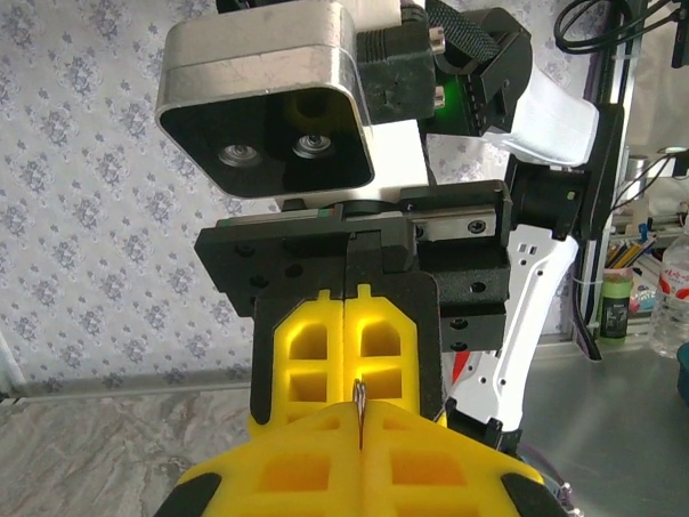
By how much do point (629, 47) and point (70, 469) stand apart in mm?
927

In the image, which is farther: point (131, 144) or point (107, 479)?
point (131, 144)

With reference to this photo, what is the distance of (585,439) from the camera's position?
22.30 inches

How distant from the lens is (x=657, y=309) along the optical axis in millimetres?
689

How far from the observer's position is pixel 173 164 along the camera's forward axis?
66.5cm

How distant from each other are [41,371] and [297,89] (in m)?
0.948

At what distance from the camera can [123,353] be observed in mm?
807

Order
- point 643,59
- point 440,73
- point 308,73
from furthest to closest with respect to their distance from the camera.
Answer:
point 643,59 > point 440,73 > point 308,73

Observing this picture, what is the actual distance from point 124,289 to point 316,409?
0.732m

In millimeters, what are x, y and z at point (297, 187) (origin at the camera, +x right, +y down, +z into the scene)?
(-14, -20, 129)

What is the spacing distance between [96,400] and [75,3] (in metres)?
0.588

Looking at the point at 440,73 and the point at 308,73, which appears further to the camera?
the point at 440,73

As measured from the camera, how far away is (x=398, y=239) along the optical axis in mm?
131

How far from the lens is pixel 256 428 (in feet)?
0.377

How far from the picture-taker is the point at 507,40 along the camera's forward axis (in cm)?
22.9

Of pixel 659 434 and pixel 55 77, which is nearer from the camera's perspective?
pixel 659 434

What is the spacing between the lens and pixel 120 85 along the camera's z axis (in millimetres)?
620

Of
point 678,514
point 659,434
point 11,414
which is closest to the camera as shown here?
point 678,514

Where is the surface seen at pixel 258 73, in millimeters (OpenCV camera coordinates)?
(-17, -37, 90)

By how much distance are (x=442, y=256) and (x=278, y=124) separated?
7.7 cm

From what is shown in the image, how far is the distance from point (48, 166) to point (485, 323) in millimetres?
723

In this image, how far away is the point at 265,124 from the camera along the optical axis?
0.101 meters

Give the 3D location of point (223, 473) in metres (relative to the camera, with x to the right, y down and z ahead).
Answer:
(-0.018, 0.031, 0.065)
